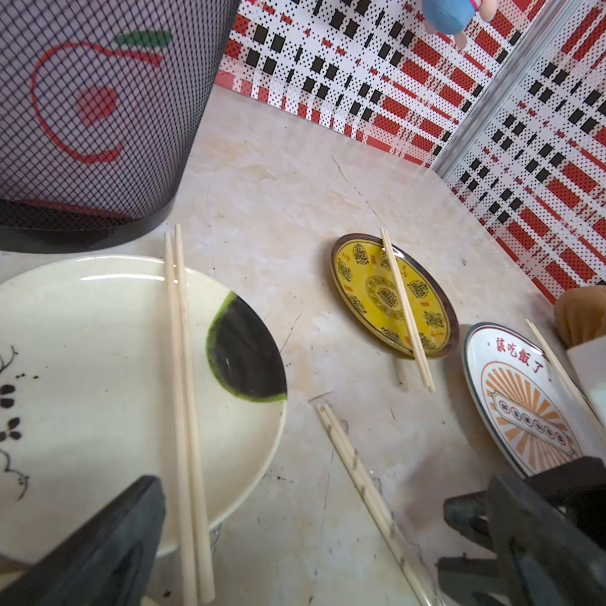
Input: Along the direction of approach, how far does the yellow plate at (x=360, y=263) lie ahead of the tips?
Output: 276 millimetres
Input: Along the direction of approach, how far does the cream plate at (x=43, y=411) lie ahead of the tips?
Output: 49 millimetres
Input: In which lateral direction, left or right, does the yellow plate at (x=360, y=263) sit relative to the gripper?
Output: right
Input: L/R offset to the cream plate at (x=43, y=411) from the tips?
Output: left: 122 millimetres
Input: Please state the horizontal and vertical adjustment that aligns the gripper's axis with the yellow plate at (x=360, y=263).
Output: right: 39 millimetres and down: 44 millimetres
